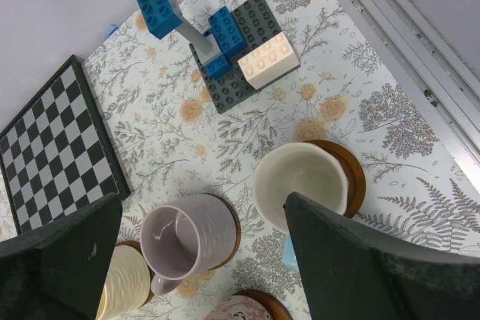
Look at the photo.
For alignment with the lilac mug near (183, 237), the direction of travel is left.
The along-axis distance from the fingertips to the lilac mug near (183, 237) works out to 11.1 cm.
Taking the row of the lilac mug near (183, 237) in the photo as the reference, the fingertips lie above it.
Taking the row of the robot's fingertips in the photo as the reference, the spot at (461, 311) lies below it.
